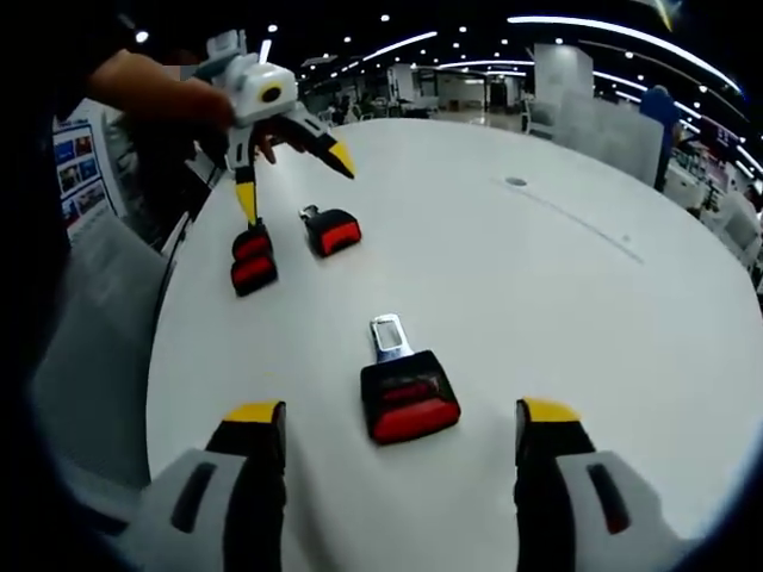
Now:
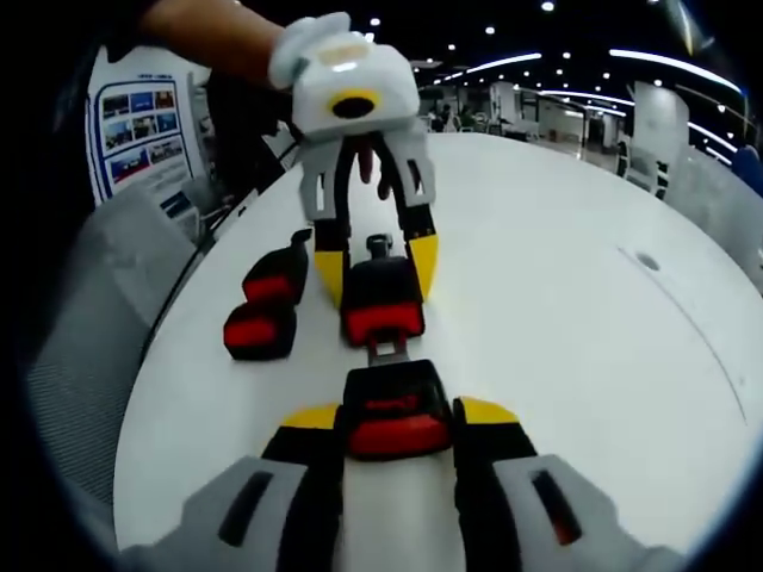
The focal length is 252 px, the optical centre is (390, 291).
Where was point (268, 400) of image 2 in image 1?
[273, 303]
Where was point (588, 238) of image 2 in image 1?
[465, 176]
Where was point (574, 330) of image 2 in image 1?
[451, 222]
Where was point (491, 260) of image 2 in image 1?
[391, 202]
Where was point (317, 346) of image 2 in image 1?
[294, 268]
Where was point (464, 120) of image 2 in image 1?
[364, 108]
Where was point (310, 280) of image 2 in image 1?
[274, 242]
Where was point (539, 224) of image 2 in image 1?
[426, 176]
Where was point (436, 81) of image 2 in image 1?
[333, 74]
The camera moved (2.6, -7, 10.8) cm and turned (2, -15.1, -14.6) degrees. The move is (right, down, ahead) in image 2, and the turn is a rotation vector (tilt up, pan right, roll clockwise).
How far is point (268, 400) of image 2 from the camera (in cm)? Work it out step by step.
In image 1: (273, 303)
Lens distortion: too large to triangulate
Depth by eye: about 13.4 cm
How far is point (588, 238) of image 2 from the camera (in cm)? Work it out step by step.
In image 1: (465, 176)
Lens distortion: too large to triangulate
Depth by eye: about 23.9 cm
